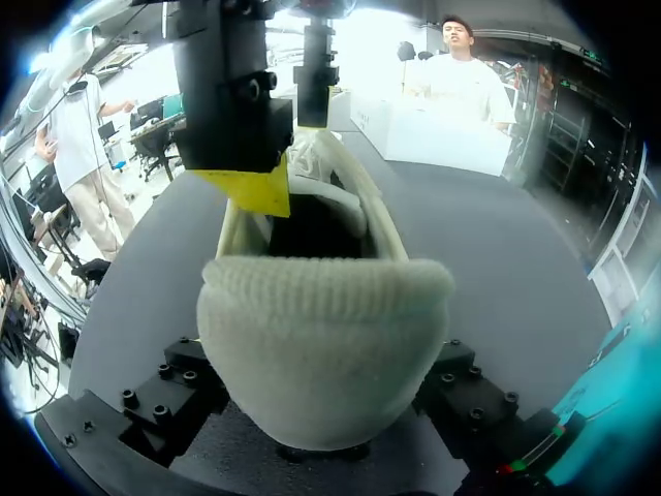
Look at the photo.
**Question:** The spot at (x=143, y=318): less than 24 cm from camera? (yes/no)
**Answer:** Yes.

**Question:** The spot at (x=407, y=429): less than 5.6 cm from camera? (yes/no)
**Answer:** No.

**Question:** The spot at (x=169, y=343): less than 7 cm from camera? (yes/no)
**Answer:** No.

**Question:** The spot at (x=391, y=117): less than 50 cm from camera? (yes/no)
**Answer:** Yes.

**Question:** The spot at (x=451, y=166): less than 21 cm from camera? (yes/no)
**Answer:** No.

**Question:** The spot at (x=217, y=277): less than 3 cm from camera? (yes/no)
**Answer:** No.

